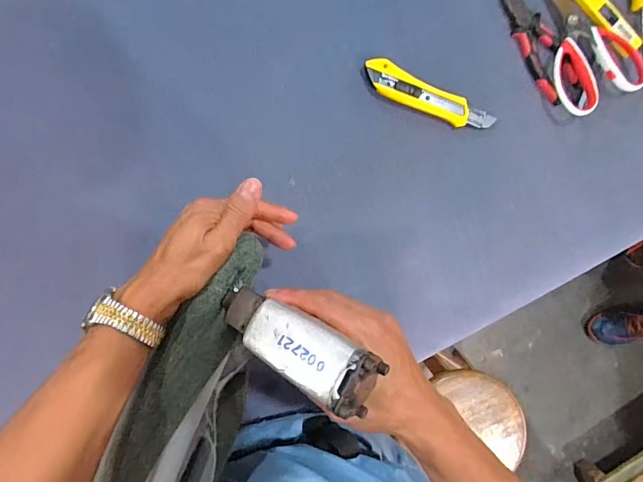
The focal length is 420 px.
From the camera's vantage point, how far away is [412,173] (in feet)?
1.745

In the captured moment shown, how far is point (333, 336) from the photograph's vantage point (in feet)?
0.885

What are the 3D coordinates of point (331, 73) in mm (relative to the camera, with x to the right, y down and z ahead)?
(12, -197, 497)

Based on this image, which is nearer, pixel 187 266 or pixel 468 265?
pixel 187 266

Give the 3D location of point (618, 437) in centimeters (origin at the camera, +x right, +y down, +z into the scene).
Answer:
(98.3, 64.8, 139.6)

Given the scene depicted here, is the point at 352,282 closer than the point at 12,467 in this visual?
No

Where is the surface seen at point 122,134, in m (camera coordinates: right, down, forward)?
(-0.242, -0.129, 0.513)

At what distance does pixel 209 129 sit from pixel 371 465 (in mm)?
409

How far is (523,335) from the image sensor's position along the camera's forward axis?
136.0 centimetres

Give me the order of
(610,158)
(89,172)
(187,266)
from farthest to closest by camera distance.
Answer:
(610,158)
(89,172)
(187,266)

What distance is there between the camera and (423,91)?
1.675ft

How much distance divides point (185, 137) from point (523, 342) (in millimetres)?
1253

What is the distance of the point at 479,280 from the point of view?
22.17 inches

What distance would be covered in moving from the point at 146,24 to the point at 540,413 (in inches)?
59.66

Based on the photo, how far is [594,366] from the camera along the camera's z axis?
1.387m

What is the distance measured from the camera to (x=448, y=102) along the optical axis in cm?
51.6

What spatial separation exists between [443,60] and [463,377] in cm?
64.1

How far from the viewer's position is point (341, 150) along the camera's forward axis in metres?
0.513

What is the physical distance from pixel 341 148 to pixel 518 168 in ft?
0.771

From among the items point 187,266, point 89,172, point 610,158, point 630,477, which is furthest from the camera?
point 630,477

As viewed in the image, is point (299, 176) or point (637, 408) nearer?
point (299, 176)

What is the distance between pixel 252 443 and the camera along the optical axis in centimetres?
46.2

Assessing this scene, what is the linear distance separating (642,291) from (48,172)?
62.88 inches
